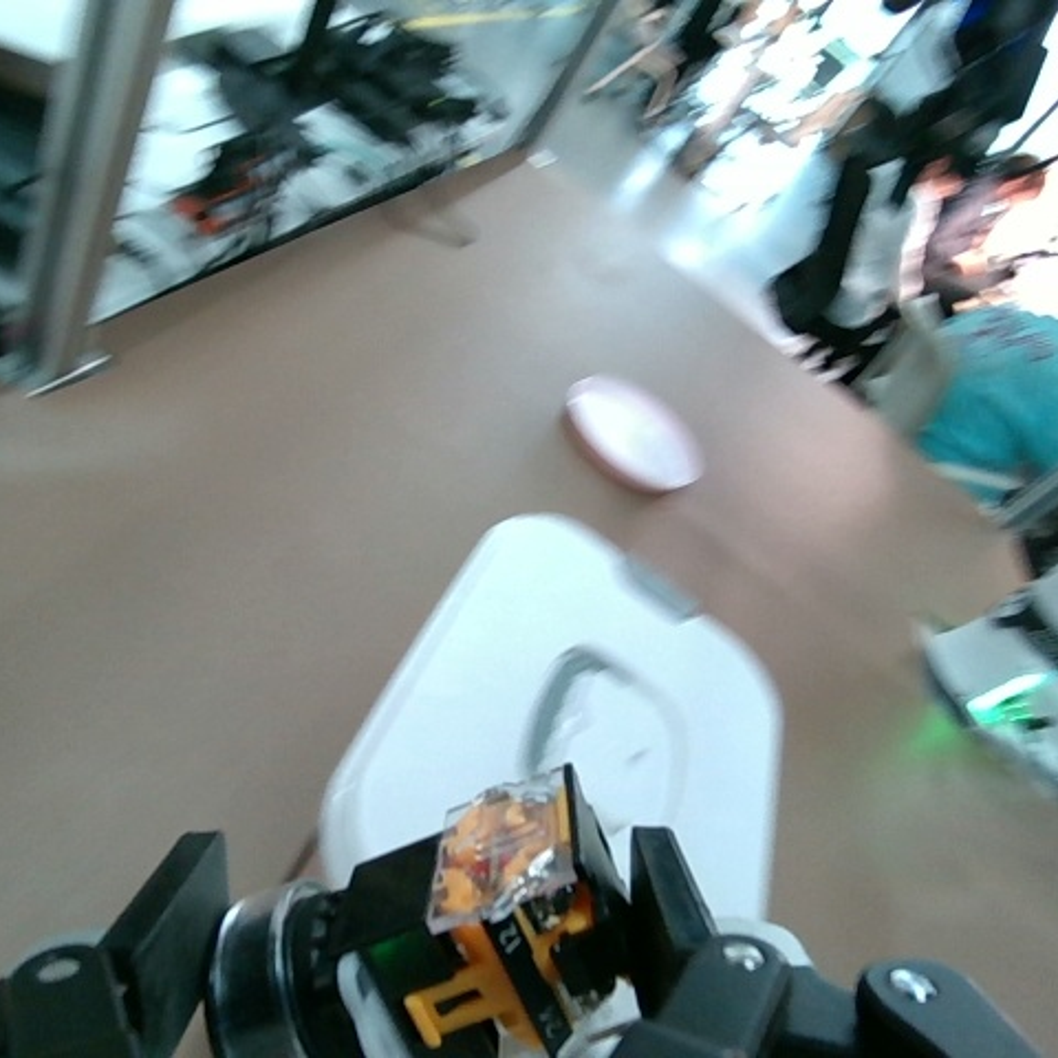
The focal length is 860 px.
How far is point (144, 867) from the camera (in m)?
0.47
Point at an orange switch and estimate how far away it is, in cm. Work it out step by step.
Location: (512, 900)
Endpoints: (388, 1001), (612, 865)
Span in pixels = √((612 - 388)² + (1001 - 865)²) = 262 px
Physical span ≈ 3.9 cm
Depth = focal length · physical span / span in pixels = 860 · 3.9 / 262 = 12.8 cm
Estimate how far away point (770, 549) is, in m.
1.07
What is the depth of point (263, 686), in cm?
57.7
